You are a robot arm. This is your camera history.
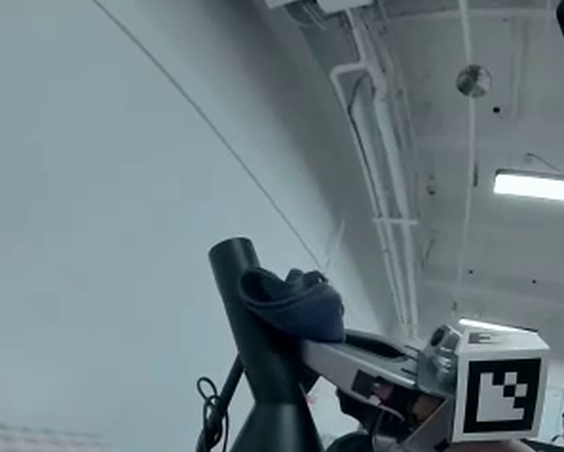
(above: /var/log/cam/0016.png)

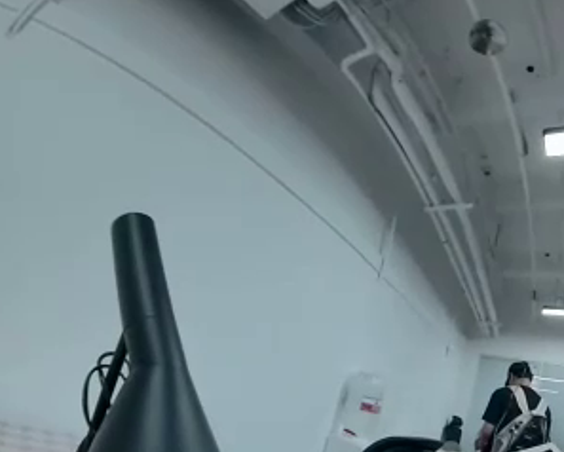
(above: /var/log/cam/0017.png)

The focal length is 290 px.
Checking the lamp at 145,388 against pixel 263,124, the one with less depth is the lamp at 145,388.
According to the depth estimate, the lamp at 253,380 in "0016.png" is 0.7 ft from the camera.
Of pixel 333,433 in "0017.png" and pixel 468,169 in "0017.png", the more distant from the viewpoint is pixel 468,169 in "0017.png".
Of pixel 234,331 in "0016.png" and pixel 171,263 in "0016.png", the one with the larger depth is pixel 171,263 in "0016.png".
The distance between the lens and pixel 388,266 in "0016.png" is 10.7 ft.
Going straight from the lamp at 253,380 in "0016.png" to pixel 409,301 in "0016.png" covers 13.4 ft.
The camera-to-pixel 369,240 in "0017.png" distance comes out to 7.5 ft.
